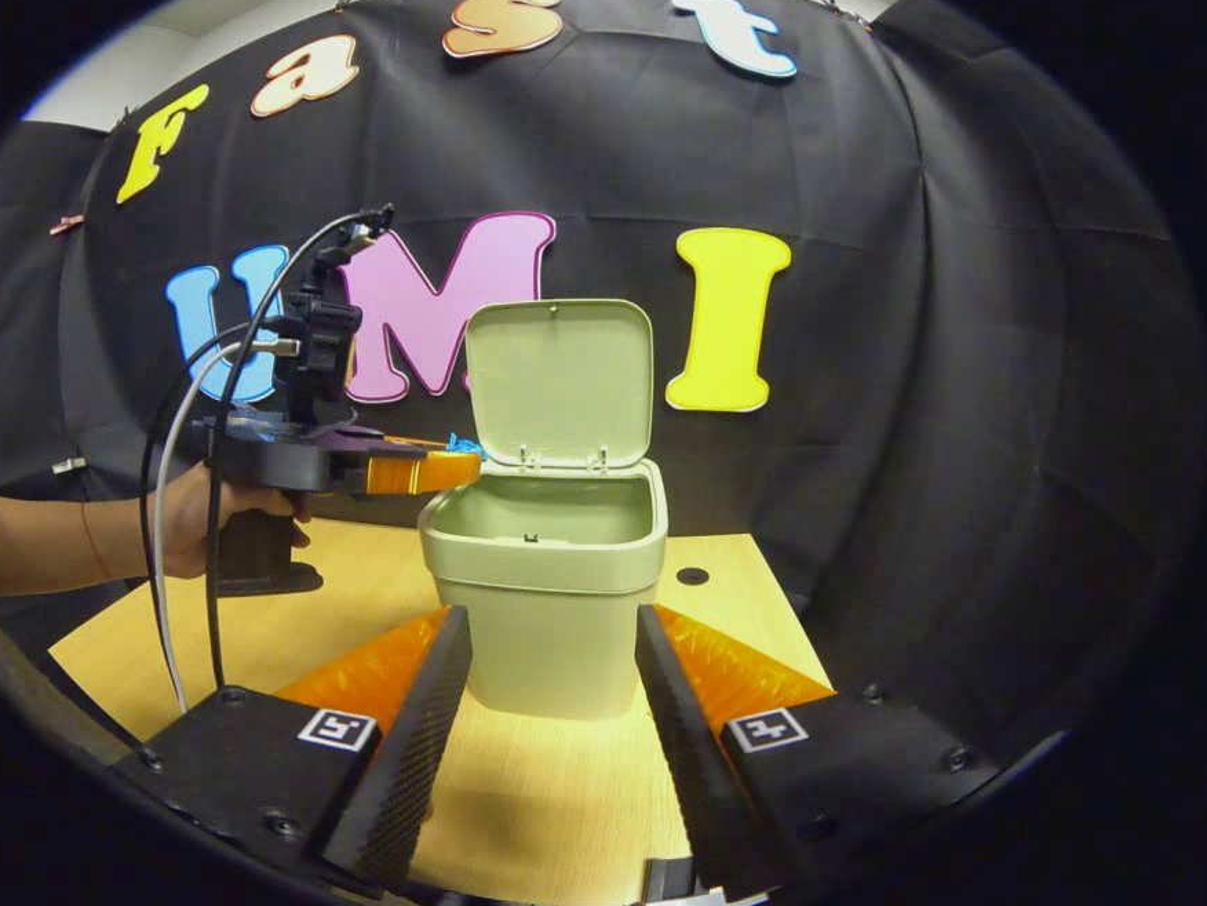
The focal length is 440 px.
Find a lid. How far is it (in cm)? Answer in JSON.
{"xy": [557, 350], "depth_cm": 41.8}
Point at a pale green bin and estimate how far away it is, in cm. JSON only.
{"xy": [575, 585], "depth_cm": 27.1}
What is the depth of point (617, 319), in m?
0.40
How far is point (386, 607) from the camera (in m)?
0.54
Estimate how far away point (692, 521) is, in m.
0.70
